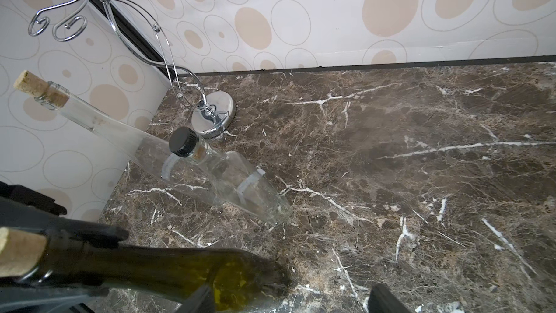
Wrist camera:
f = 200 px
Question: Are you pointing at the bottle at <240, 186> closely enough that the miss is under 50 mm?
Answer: No.

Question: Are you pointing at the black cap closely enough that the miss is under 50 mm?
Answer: No.

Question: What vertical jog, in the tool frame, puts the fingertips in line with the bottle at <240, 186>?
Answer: Down 40 mm.

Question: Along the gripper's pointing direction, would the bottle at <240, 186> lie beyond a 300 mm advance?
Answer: No.

